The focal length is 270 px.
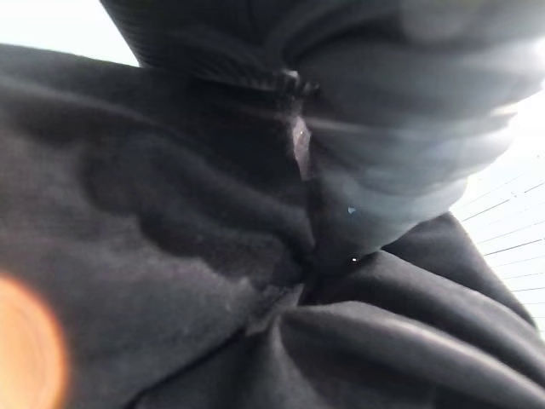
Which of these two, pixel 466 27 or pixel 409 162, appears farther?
pixel 409 162

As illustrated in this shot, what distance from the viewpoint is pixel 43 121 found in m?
0.094

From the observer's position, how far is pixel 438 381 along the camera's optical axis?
2.60 inches

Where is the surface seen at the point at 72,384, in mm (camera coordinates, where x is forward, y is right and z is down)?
(69, -53, 43)

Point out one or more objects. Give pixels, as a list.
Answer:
- black fabric (170, 256)

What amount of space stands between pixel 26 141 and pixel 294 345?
0.110m

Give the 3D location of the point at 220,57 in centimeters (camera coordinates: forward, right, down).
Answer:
(11.0, -2.4, -6.7)

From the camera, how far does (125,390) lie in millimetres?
71

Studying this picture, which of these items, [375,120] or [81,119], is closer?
[375,120]

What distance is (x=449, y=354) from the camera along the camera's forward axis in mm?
68

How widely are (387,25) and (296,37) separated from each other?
0.024 meters

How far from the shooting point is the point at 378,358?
71mm

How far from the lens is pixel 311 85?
0.091 meters

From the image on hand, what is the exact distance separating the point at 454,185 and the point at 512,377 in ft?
0.176

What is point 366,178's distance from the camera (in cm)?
8.7

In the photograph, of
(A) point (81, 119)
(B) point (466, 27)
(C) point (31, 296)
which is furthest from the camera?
(A) point (81, 119)

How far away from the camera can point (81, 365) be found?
0.070 m

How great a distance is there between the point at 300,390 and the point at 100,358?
54mm
